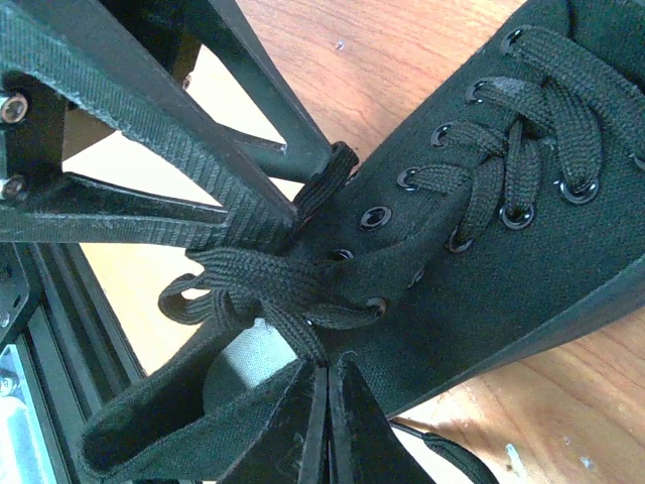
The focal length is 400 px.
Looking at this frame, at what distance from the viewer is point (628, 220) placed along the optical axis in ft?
0.317

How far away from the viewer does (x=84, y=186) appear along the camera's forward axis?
10.1 cm

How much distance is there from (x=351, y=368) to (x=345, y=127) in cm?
13.1

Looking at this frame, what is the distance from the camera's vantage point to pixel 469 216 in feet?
0.329

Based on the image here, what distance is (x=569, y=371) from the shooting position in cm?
12.4

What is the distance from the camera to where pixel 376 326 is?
11.8 centimetres

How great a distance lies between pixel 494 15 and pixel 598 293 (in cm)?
12.3

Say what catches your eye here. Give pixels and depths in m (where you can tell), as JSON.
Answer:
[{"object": "pale inner sole", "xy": [243, 367], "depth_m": 0.158}, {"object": "lace", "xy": [288, 328]}]

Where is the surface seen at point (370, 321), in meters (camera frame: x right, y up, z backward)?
(0.012, -0.020, -0.099)

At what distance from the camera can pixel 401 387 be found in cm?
11.7

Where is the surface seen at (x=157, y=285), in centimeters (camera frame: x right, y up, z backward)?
(-9.7, -2.6, -23.1)

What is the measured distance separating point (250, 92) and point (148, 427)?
4.64 inches

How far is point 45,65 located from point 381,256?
0.076 meters

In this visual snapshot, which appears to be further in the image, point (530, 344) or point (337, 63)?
point (337, 63)

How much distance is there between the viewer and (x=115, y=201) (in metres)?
0.098

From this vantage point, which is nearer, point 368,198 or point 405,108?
point 368,198

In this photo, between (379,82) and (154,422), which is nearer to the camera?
(154,422)

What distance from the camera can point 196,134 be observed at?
0.269 ft
